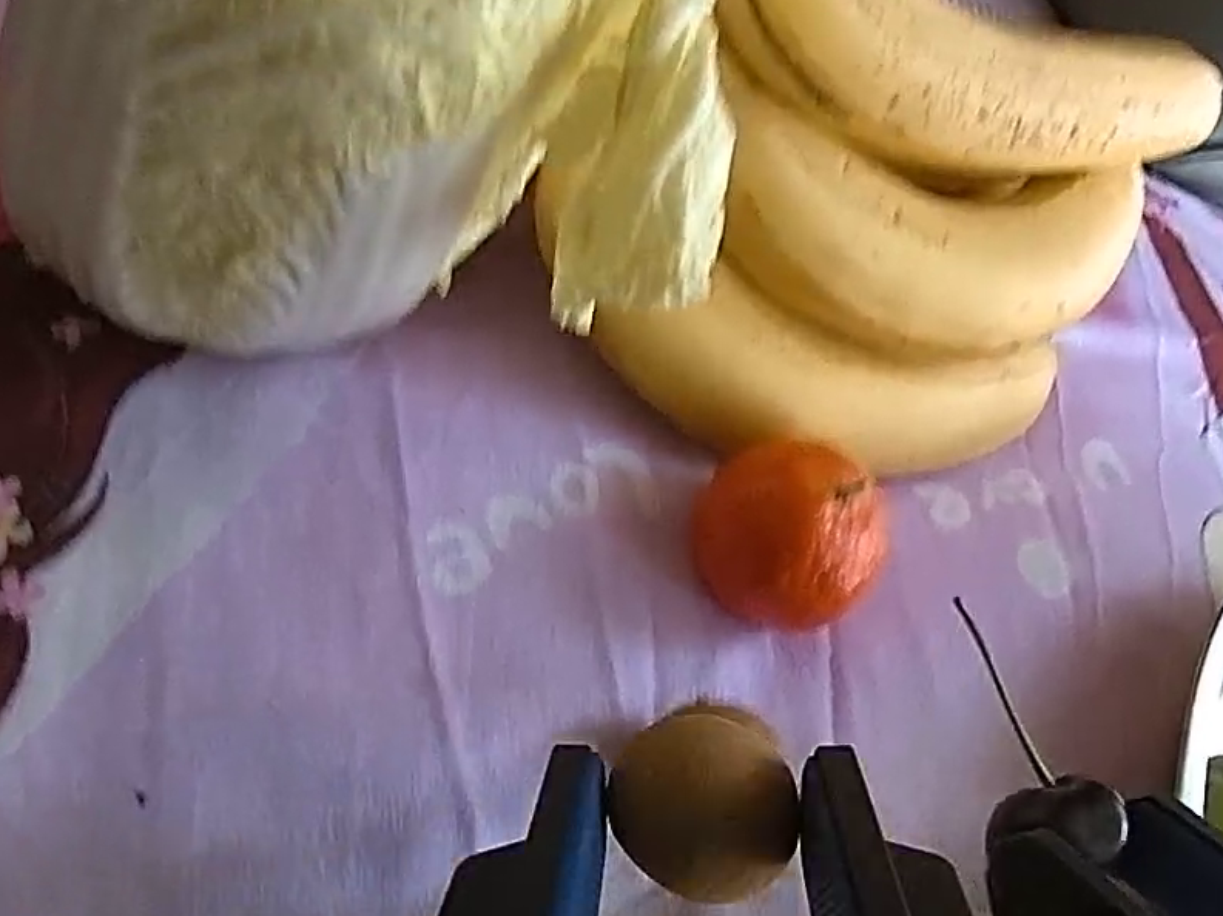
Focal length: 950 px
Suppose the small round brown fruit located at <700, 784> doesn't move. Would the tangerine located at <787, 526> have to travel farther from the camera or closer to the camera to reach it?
closer
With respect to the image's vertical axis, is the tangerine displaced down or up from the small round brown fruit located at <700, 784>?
up
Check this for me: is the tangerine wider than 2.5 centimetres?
Yep.
